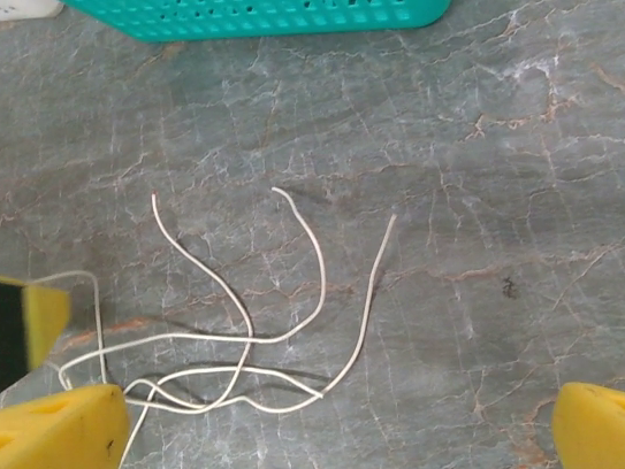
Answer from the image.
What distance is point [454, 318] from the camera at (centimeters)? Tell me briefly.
Somewhere near 18.3 cm.
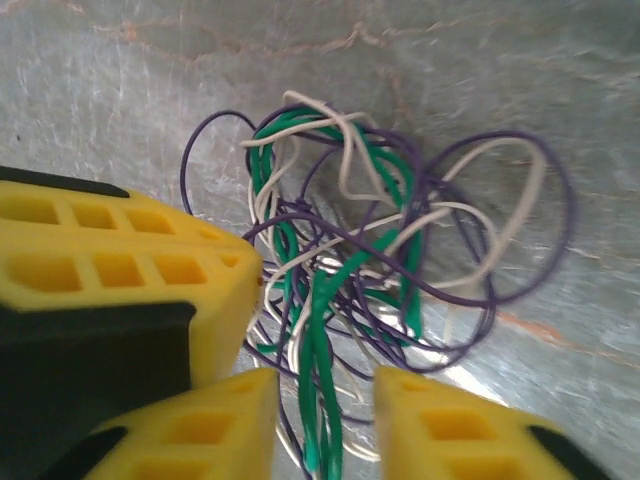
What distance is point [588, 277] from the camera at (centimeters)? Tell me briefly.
Somewhere near 13.0 cm.
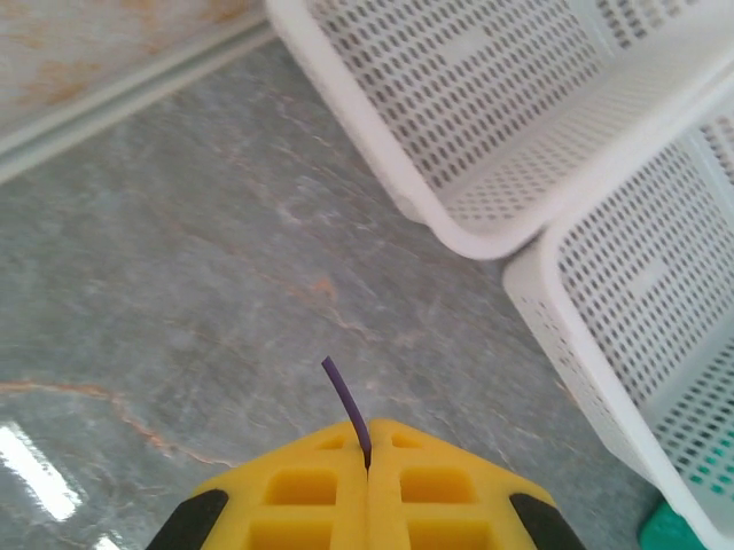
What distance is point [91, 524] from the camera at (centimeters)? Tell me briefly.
Somewhere near 27.2 cm.
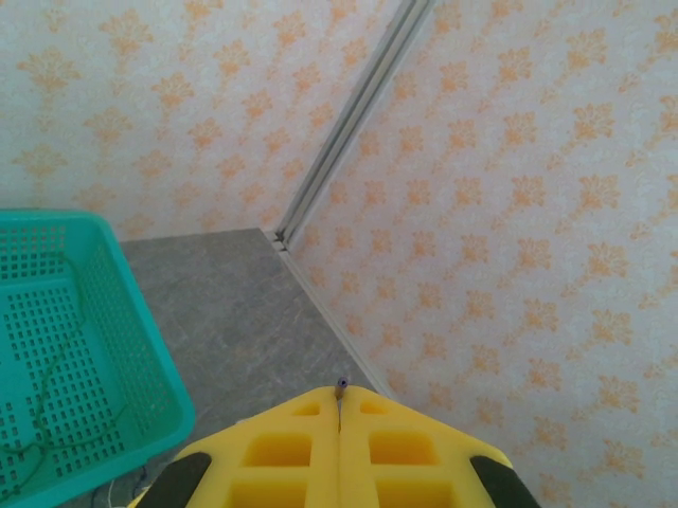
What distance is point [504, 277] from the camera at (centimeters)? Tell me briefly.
Somewhere near 65.9 cm.
